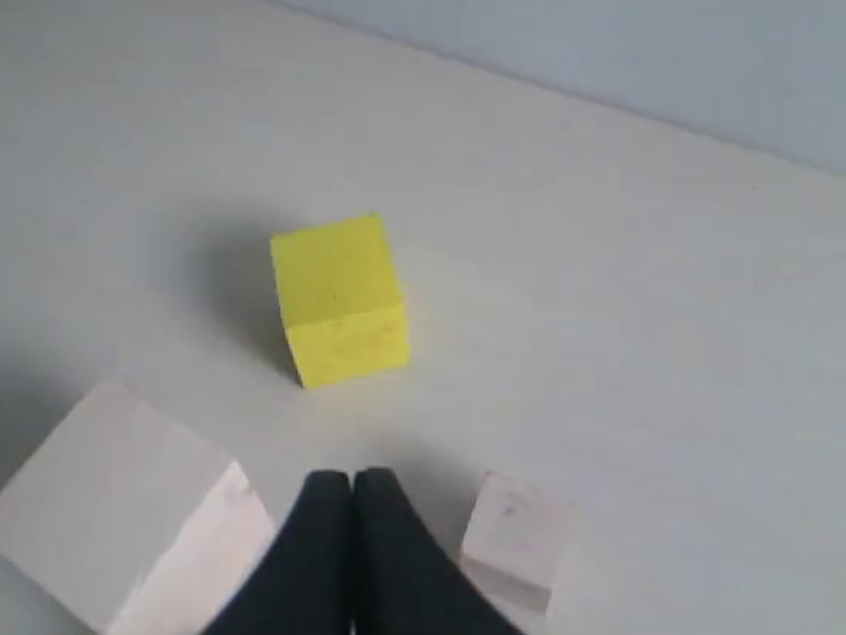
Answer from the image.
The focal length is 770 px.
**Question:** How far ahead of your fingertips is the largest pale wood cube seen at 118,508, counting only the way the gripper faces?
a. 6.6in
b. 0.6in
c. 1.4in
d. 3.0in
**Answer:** a.

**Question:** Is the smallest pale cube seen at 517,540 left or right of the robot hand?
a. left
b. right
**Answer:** b.

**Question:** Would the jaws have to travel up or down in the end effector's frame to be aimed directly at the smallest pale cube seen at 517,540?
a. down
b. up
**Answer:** a.

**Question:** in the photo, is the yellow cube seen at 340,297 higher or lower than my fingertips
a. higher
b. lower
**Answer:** a.

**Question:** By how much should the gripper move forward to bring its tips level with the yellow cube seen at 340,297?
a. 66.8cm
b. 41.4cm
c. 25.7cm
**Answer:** c.

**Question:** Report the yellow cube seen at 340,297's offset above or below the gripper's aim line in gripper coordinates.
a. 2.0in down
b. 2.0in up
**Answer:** a.

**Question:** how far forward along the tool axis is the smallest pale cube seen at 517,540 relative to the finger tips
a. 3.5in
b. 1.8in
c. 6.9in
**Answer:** c.

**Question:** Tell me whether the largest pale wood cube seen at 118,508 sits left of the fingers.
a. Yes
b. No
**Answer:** a.

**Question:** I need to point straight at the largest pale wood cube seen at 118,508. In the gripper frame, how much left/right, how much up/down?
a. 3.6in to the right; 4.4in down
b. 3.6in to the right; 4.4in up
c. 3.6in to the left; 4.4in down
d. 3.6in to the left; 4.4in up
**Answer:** c.

